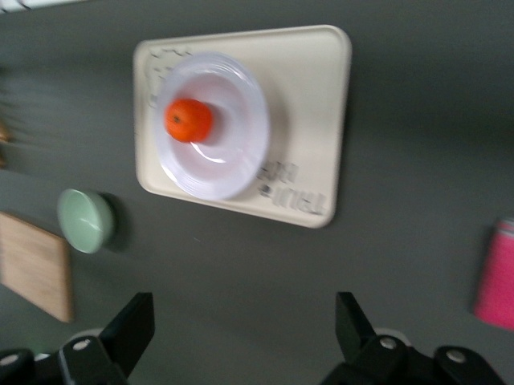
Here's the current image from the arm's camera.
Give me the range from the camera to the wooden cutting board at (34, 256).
0.856 metres

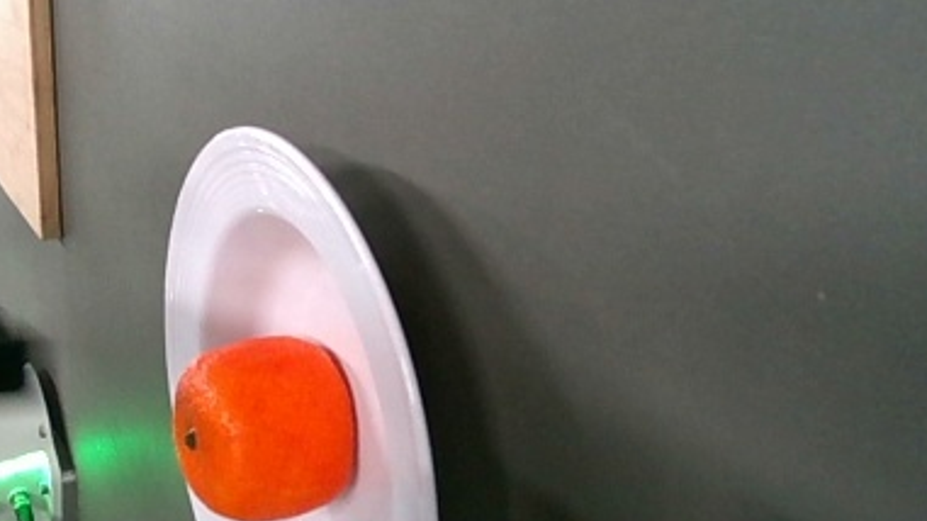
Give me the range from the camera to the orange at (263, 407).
0.323 metres

